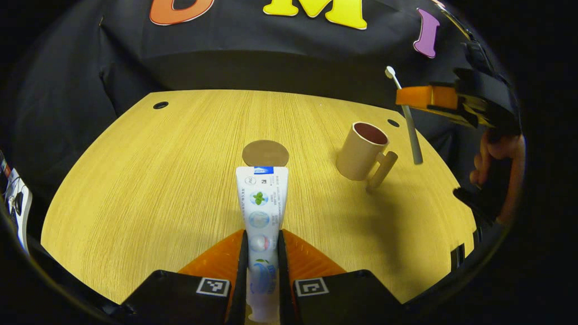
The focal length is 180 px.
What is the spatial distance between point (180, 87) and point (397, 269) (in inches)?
31.70

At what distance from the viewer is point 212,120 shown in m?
0.40

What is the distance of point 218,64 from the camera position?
46.4 cm

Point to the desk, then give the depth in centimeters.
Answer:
(144, 190), 22.4 centimeters

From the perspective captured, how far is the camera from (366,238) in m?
0.24

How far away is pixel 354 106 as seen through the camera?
23.49 inches

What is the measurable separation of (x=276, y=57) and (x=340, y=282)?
1.989 ft

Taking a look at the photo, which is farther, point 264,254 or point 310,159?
point 310,159

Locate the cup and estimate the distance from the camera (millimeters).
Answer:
(362, 151), 283 millimeters

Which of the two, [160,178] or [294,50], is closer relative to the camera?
[160,178]

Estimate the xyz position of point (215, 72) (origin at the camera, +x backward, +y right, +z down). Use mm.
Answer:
(-486, -231, -340)

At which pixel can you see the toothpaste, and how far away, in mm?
(262, 207), 125 mm

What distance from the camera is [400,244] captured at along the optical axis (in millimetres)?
233

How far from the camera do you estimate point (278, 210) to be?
0.416ft

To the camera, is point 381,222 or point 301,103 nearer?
point 381,222

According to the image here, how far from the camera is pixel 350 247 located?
8.85 inches

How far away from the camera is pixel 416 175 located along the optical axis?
36.9 centimetres

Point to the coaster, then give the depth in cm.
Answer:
[266, 152], 34.1 cm

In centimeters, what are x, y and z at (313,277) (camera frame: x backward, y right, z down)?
(-7.8, 1.5, 6.9)

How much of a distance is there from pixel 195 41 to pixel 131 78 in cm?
30.9

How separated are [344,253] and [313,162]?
0.646 feet
